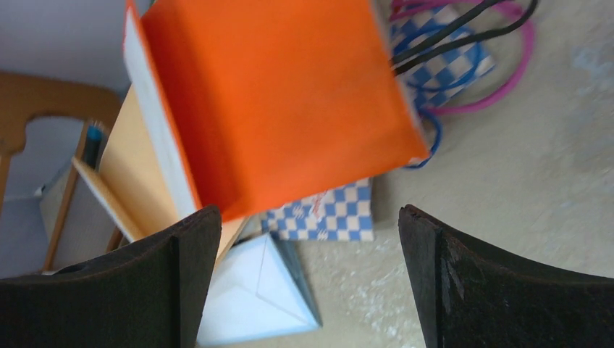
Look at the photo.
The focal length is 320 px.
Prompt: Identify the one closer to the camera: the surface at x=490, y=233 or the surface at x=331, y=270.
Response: the surface at x=490, y=233

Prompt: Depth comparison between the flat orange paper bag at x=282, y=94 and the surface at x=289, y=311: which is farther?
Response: the surface at x=289, y=311

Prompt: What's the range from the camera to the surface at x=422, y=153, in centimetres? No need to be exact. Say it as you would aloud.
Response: nineteen centimetres

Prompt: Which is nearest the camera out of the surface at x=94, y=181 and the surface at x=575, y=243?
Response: the surface at x=575, y=243

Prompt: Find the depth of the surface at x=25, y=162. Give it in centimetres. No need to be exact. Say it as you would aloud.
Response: sixty-one centimetres

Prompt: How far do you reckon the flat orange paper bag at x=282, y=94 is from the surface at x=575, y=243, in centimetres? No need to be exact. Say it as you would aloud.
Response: twenty-two centimetres

